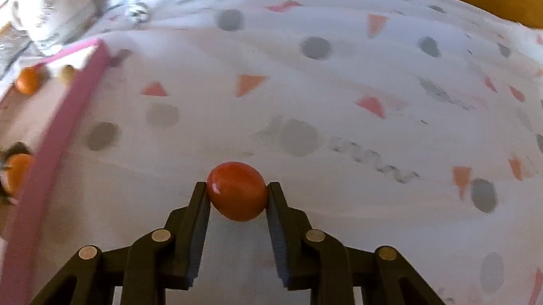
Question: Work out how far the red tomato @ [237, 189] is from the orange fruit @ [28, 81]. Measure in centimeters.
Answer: 33.2 centimetres.

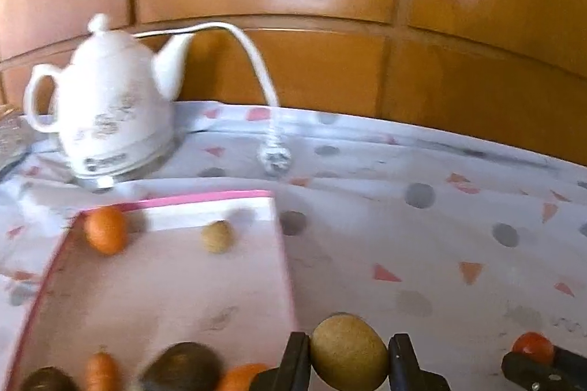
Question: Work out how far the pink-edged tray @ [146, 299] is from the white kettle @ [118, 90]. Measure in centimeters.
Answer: 23.0 centimetres.

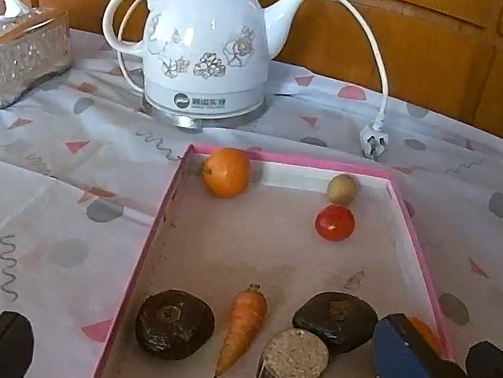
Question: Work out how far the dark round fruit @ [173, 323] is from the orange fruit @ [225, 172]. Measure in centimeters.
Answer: 14.7 centimetres.

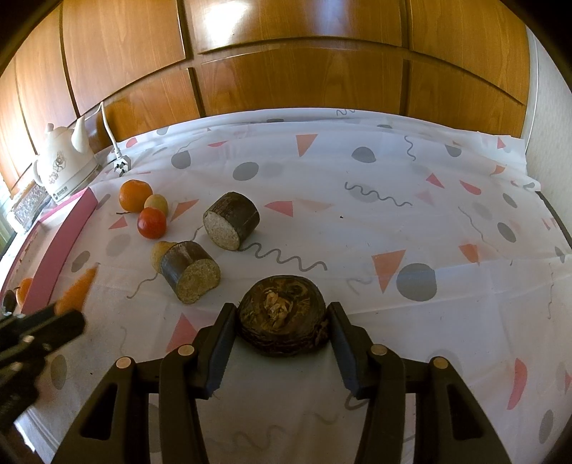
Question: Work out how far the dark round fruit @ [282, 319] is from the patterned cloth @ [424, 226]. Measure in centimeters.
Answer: 14.3 centimetres.

